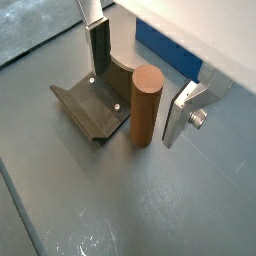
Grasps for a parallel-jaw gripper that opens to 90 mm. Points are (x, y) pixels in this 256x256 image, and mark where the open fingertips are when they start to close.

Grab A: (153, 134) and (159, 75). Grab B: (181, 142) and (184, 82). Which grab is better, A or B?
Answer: A

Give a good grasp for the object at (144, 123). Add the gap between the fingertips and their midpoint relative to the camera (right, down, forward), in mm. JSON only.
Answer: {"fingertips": [[123, 95], [167, 104]], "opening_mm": 62, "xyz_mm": [29, -30, 220]}

